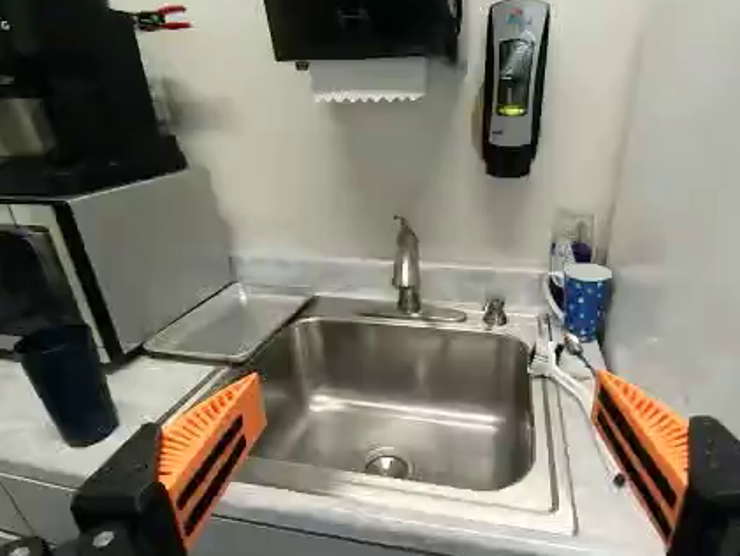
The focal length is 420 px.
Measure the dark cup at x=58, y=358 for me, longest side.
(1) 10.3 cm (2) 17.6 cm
(2) 17.6 cm

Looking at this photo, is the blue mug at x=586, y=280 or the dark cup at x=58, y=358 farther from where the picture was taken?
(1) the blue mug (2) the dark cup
(1) the blue mug

